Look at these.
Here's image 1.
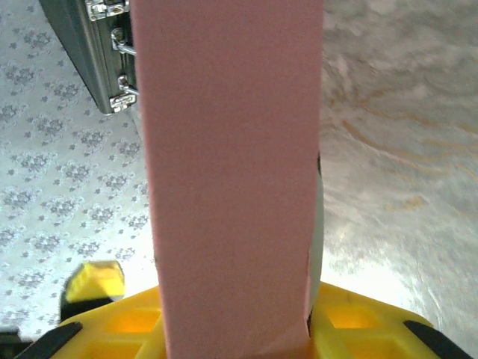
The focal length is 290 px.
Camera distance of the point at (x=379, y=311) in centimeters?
6.7 cm
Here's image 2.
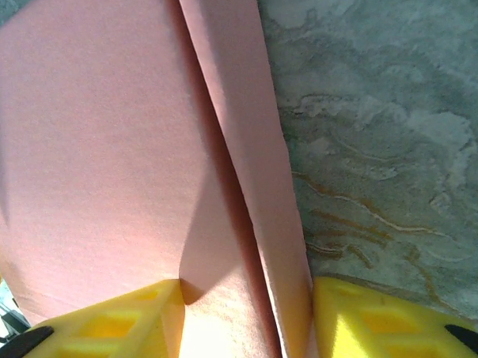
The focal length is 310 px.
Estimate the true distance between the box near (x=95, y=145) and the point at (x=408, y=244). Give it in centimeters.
9.8 cm
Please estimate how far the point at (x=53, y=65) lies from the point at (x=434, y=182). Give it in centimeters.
11.5 cm
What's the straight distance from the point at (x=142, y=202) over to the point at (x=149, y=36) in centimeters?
5.0 cm
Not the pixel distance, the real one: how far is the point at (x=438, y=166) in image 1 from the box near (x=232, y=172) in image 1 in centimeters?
10.3 cm
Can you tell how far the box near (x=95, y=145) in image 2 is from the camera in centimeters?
10.2 cm
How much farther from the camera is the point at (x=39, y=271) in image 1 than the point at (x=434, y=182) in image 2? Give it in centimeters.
58.9 cm
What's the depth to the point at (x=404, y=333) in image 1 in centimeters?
5.8 cm
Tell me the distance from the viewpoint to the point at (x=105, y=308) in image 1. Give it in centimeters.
7.1 cm
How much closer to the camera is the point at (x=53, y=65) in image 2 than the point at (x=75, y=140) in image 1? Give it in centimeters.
56.2 cm
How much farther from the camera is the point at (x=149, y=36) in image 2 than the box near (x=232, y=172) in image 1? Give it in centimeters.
2.1 cm
